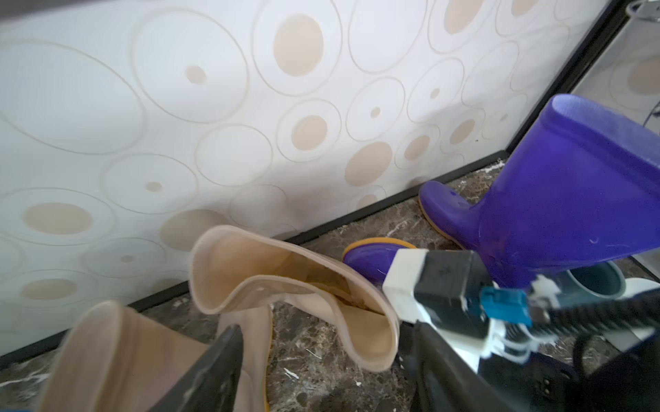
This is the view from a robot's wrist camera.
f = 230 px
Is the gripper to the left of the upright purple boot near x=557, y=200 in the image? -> yes
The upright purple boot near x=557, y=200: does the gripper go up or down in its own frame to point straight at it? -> down
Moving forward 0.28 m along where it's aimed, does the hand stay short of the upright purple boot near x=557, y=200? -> no
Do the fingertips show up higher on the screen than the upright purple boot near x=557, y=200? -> no
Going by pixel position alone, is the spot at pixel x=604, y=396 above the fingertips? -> no
